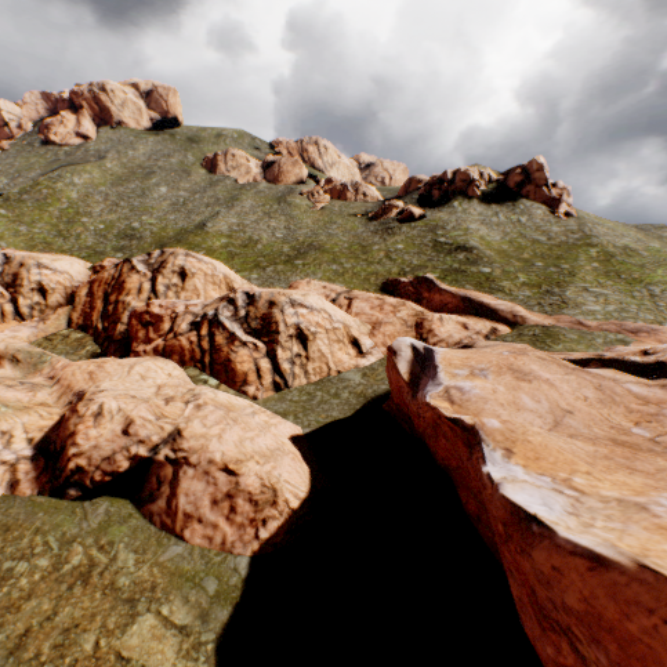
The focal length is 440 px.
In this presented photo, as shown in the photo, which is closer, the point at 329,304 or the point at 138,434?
the point at 138,434

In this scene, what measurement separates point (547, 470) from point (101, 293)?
4252 centimetres

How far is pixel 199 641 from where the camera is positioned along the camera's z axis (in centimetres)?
1447

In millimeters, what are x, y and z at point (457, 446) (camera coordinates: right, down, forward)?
(4406, 4073, 15778)

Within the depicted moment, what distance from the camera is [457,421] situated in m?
14.8

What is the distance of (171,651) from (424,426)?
12440mm

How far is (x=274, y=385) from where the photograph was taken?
30.9m

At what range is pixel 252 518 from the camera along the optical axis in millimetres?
18547

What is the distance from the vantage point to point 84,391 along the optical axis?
26.1 meters

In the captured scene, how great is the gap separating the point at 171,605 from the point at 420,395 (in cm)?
1282

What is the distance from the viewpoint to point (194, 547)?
1832 cm

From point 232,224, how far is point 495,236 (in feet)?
135

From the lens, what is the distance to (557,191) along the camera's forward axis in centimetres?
7372

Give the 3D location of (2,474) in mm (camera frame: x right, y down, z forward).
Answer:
(-16788, 7140, 21271)

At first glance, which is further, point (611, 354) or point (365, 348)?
point (365, 348)

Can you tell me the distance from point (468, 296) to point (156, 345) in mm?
27011

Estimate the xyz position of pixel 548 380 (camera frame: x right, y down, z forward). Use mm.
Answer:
(9037, 2025, 18957)

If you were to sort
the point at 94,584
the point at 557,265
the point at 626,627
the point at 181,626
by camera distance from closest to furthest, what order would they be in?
the point at 626,627 → the point at 181,626 → the point at 94,584 → the point at 557,265

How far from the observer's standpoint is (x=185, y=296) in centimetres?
4162

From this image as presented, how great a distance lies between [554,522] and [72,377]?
30.1m

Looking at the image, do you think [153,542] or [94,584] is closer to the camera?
[94,584]

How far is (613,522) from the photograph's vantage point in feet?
31.3

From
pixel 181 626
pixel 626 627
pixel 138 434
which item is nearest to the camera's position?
pixel 626 627
